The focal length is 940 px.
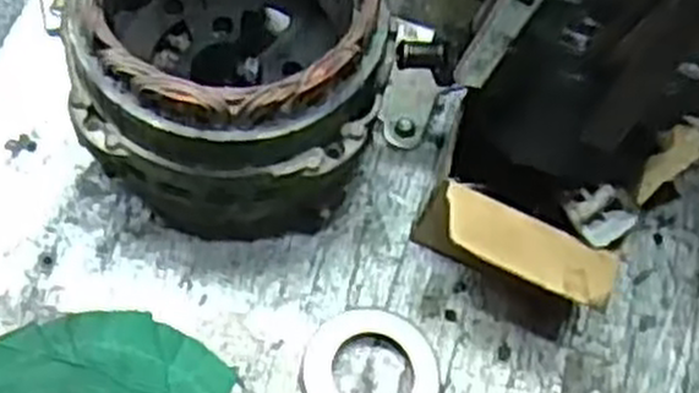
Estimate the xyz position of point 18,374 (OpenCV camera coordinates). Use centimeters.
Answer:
(-14.1, 7.6, 39.1)

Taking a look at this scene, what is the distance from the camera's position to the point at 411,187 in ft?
1.514

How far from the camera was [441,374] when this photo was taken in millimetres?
425

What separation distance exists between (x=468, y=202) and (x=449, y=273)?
0.068m

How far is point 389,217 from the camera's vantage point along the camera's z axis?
1.492ft

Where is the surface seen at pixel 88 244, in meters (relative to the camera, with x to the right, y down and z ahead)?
(-0.121, 0.022, 0.426)

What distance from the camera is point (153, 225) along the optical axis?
0.434 m

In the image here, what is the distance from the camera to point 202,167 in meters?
0.355

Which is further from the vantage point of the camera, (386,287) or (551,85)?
(386,287)

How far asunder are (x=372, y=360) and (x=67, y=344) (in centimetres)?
13.4

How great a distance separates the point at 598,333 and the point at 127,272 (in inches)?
8.48

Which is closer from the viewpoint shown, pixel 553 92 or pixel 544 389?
pixel 553 92

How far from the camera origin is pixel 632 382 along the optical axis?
439 mm

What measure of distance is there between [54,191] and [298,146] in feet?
0.459

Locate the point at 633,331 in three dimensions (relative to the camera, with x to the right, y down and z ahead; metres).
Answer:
(0.127, 0.061, 0.449)

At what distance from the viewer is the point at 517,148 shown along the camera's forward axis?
38.1 centimetres

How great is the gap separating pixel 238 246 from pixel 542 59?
163mm

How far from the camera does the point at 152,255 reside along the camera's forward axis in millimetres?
429

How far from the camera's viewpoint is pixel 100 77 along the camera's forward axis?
34.2 centimetres

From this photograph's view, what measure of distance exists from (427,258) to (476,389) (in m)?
0.063
